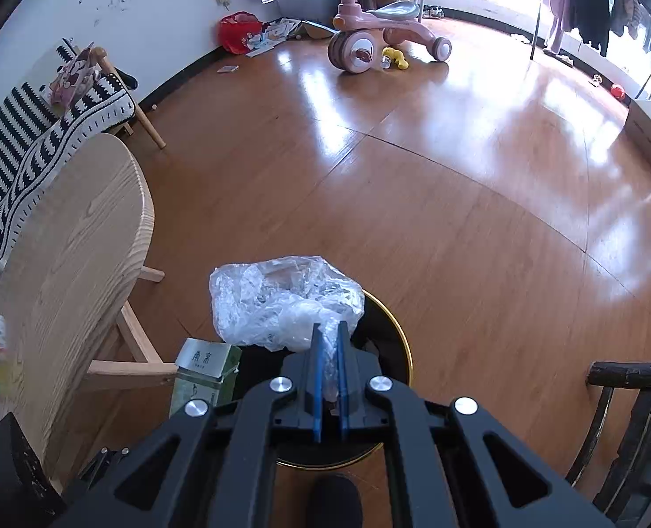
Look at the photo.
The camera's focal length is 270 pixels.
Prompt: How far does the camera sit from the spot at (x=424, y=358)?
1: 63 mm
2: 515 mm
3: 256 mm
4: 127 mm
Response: 2

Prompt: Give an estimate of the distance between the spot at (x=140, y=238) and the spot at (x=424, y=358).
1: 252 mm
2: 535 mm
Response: 2

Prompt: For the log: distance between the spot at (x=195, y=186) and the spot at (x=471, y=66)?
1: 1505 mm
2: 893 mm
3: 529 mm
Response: 1

